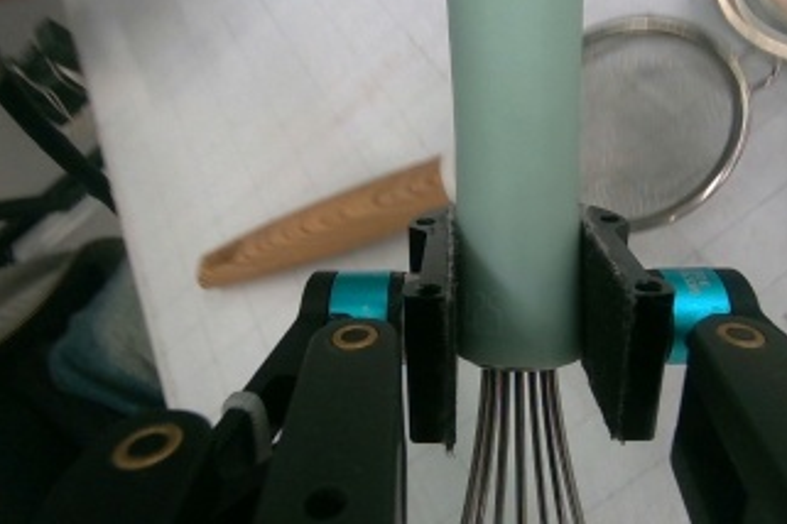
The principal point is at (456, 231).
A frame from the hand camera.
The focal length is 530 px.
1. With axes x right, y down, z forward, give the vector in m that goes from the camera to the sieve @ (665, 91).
0.069, -0.046, 0.177
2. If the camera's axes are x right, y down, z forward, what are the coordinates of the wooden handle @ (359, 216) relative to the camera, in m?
-0.033, -0.004, 0.180
